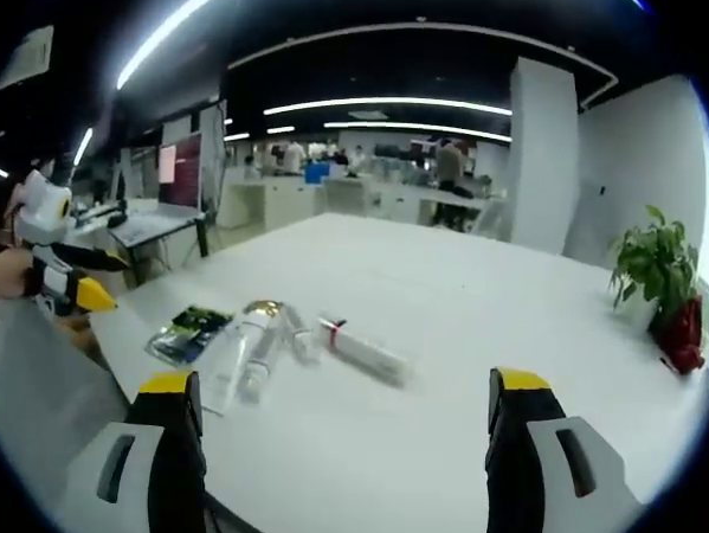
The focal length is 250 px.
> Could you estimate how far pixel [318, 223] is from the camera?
Estimated at 1.11 m.
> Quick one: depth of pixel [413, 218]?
Pixel [413, 218] sits about 2.39 m away.
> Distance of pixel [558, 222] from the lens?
2.14 m.
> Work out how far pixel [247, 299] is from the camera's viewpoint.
The depth is 0.49 m.
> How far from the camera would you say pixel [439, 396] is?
It's 0.29 m away.
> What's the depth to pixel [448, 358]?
0.36 m or so.
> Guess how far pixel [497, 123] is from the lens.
Depth: 3.69 m.
